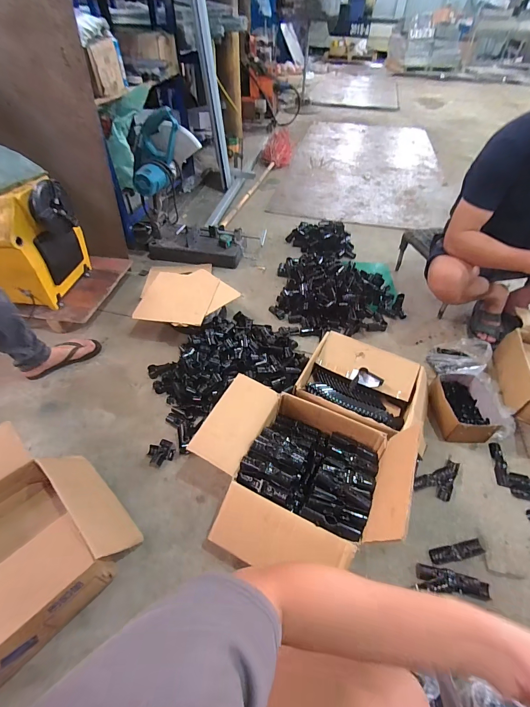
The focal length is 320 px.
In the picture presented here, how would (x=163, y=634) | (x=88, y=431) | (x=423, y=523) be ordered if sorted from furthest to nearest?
(x=88, y=431)
(x=423, y=523)
(x=163, y=634)

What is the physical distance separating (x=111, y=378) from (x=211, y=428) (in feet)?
1.616

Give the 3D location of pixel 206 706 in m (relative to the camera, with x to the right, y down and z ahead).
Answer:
(-0.031, 0.186, 0.168)

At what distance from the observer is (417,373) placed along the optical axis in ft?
3.259

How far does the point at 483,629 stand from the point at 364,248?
1779mm

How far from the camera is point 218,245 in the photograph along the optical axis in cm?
155.3

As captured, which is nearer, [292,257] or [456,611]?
[456,611]

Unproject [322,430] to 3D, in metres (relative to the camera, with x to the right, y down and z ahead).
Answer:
(0.166, 0.223, 0.926)

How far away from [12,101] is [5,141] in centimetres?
14.6

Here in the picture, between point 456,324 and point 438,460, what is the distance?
2.142 feet

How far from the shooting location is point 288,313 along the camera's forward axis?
4.324 ft

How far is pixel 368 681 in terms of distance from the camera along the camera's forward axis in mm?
328

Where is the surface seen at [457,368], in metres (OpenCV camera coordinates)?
(0.665, 0.052, 1.099)

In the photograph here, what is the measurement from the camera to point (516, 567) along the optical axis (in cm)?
76.0

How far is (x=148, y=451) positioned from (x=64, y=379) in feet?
1.431

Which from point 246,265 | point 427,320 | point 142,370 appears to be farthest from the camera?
point 246,265

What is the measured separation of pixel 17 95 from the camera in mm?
1177

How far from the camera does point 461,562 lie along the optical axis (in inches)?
30.06

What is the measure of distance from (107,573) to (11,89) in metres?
1.628

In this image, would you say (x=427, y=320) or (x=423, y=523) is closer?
(x=423, y=523)

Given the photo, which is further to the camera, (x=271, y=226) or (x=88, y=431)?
(x=271, y=226)

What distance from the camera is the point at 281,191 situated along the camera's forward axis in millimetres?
2178

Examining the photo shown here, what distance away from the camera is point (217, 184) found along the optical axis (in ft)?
7.259
